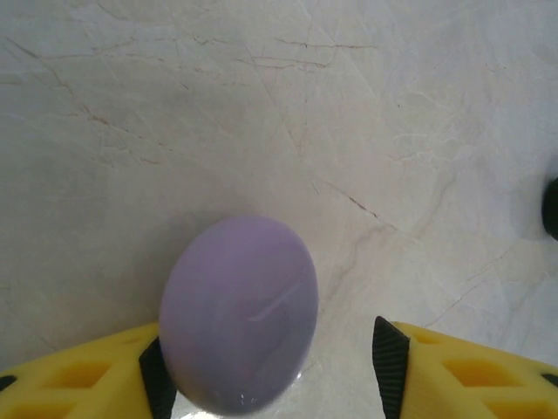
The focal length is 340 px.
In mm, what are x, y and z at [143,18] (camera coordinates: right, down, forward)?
(-33, -49, 87)

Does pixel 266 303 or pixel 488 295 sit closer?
pixel 266 303

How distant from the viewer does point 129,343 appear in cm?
7.5

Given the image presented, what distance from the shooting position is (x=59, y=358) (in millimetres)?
68

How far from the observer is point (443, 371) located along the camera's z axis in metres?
0.063

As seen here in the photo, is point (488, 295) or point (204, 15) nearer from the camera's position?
point (204, 15)

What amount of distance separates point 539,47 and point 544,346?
0.673 feet

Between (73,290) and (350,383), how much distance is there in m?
0.107

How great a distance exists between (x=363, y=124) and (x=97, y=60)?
9.2 centimetres

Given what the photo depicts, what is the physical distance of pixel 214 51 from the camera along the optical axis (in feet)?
0.320

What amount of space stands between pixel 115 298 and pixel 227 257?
3.5cm

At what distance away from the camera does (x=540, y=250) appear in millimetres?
232

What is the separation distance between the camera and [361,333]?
137 millimetres

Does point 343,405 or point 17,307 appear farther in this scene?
point 343,405

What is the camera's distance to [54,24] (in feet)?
0.251

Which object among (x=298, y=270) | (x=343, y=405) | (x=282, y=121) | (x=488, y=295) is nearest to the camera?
(x=298, y=270)

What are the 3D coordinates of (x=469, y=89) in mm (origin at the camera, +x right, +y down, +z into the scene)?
(99, -62, 173)

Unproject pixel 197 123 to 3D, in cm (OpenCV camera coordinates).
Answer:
(-2.1, -2.4, 9.6)

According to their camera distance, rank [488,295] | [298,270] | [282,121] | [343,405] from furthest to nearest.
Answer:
[488,295]
[343,405]
[282,121]
[298,270]

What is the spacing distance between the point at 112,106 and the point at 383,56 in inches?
4.13

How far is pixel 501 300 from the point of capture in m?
0.204

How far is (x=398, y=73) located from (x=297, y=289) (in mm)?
106

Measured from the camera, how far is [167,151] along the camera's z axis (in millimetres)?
92
